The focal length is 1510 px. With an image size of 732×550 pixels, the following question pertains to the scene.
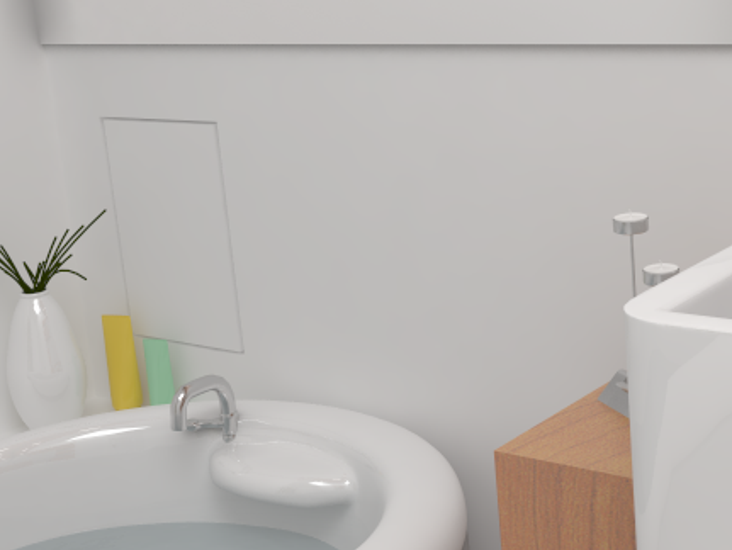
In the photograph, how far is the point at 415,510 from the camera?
1.65 metres

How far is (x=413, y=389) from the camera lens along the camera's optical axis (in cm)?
195

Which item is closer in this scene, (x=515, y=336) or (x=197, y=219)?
(x=515, y=336)

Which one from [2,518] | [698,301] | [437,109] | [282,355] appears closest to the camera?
[698,301]

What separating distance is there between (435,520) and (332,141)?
54 cm

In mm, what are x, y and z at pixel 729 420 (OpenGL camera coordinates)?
(249, -99, -1022)

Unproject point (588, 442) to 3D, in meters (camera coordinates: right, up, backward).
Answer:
(0.21, -0.16, -1.41)

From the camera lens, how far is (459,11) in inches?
68.5

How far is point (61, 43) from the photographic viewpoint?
7.25 ft

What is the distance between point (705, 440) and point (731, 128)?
61 centimetres

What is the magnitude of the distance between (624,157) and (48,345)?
0.92m

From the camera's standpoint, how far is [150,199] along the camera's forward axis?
7.17 ft

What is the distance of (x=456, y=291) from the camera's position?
6.11ft

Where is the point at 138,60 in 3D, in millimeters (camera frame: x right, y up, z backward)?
(-319, 302, -2127)

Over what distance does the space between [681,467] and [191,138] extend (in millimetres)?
1186

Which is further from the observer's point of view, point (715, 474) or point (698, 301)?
point (698, 301)

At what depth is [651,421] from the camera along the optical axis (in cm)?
107

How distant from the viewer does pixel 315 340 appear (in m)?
2.05

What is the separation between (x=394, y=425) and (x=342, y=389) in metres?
0.13

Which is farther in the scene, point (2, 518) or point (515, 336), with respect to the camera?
point (2, 518)

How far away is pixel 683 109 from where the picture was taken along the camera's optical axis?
1.60 metres

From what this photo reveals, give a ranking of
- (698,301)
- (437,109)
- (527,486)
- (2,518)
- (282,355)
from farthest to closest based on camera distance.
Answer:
(282,355), (2,518), (437,109), (527,486), (698,301)

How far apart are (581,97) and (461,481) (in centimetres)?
55
